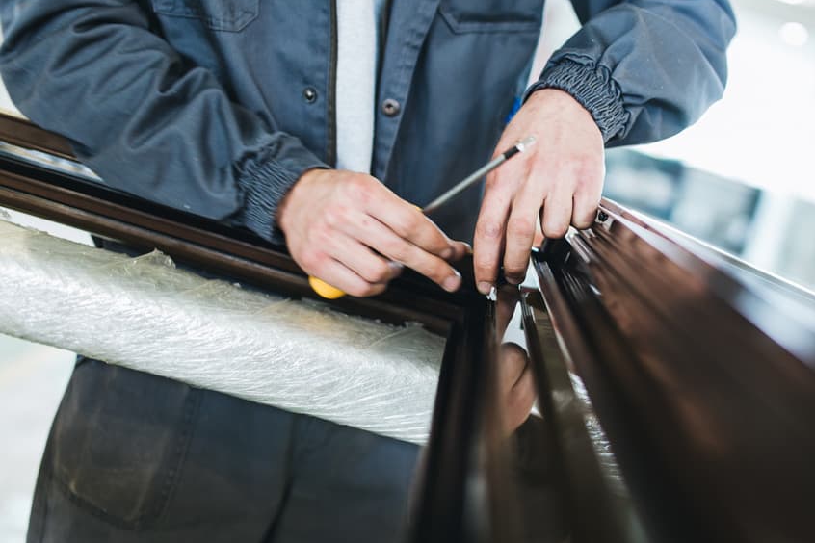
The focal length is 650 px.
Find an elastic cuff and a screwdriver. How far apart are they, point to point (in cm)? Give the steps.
Elastic cuff: at (271, 191), depth ~ 49.0 cm
Screwdriver: at (437, 203), depth ~ 48.3 cm
Gap across the image ~ 12.7 cm
Depth gap = 49.0 - 48.3 = 0.7 cm
Total distance = sqrt(gap across the image**2 + depth gap**2) = sqrt(12.7**2 + 0.7**2) = 12.7 cm
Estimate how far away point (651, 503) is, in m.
0.240
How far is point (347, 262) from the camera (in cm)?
46.5
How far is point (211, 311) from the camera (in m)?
0.456
